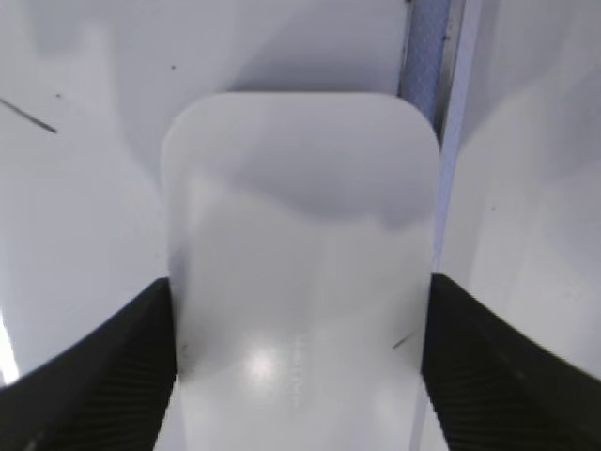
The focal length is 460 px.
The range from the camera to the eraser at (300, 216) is 0.101 metres.
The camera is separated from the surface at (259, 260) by 0.103 metres.
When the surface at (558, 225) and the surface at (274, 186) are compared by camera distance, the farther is the surface at (558, 225).
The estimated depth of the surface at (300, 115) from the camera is 0.097 metres.
